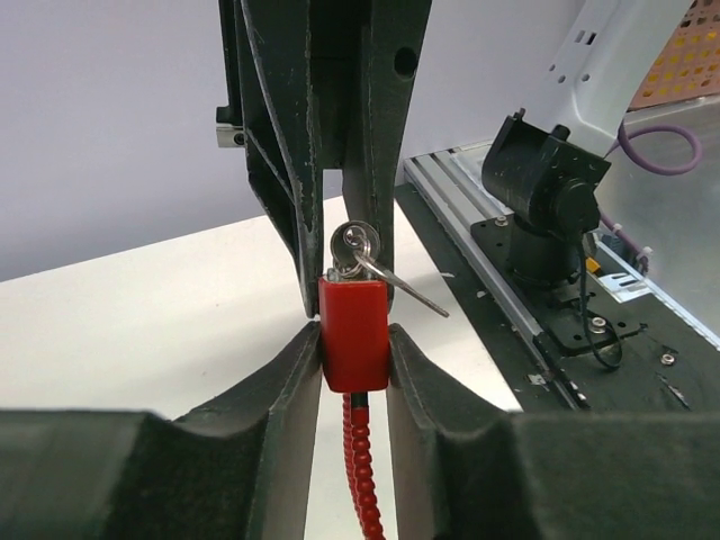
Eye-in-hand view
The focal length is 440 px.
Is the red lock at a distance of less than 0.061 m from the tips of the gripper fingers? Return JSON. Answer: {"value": true}
